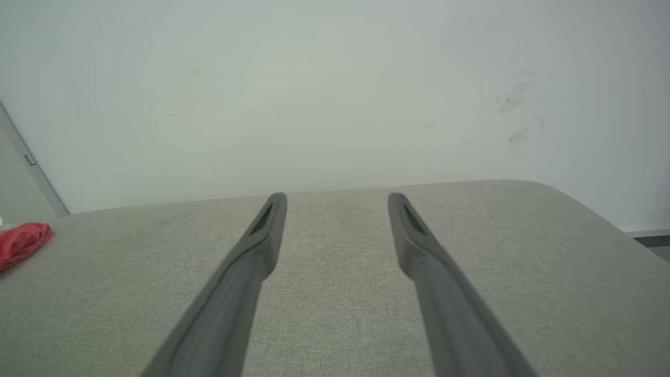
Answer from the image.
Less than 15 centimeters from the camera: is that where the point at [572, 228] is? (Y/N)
N
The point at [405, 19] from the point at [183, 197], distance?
about 76.2 centimeters
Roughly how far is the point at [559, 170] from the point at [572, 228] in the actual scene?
about 41.0 centimeters
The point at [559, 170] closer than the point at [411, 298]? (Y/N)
N
